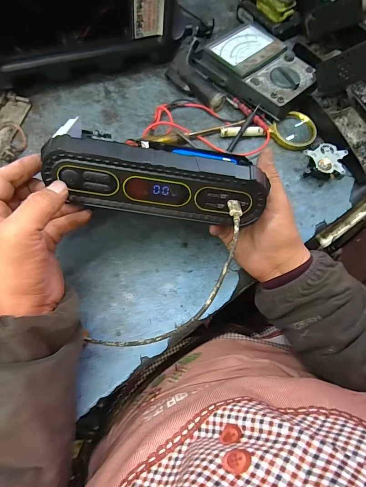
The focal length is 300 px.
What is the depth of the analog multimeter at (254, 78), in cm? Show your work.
Edge pixels: (205, 46), (290, 109)
Physical span: about 17.6 cm
Apparent span = sqrt((290 - 205)^2 + (109 - 46)^2) = 106 px
Depth = focal length * physical span / apparent span = 300 * 17.6 / 106 = 49.8 cm
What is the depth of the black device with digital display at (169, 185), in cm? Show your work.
Edge pixels: (41, 160), (267, 195)
Physical span: about 22.2 cm
Apparent span = sqrt((267 - 41)^2 + (195 - 160)^2) = 229 px
Depth = focal length * physical span / apparent span = 300 * 22.2 / 229 = 29.1 cm
